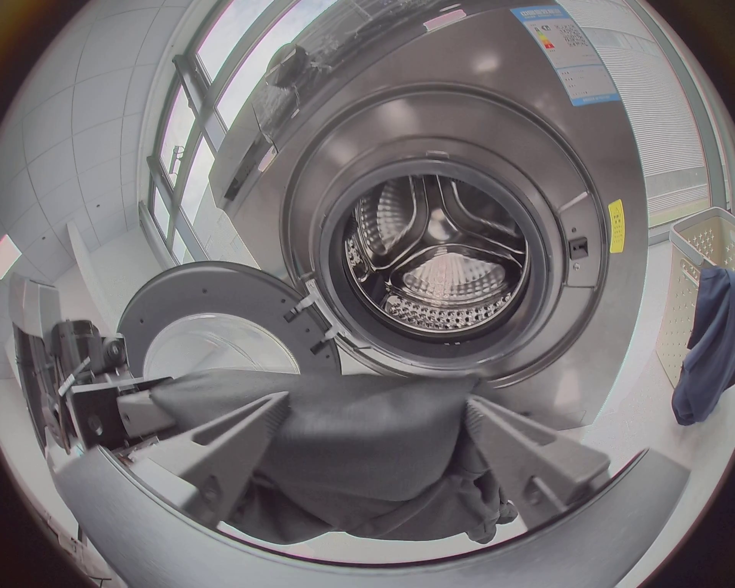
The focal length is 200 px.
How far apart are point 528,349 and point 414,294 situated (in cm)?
37.2

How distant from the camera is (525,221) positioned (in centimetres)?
15.9

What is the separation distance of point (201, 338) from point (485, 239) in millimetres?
606

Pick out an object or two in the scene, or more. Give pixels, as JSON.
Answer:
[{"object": "cloth", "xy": [367, 443]}]

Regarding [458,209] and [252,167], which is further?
[458,209]

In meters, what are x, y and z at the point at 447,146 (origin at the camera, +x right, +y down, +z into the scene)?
(0.076, -0.142, 0.157)

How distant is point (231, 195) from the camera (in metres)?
0.29

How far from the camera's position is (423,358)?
0.34 m

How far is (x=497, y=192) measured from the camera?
157mm

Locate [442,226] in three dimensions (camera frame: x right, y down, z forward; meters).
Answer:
(0.184, -0.167, 0.459)

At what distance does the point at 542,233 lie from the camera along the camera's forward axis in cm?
15.6

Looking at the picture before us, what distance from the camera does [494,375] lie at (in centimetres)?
28.8

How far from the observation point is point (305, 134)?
0.628 feet

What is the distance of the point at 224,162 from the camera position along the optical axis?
0.26 metres

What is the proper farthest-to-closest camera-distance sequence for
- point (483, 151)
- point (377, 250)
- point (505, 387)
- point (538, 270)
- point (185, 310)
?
1. point (377, 250)
2. point (505, 387)
3. point (185, 310)
4. point (538, 270)
5. point (483, 151)

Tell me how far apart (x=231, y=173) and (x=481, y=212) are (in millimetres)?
511

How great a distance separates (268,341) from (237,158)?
0.980 ft

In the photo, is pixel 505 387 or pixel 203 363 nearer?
pixel 203 363
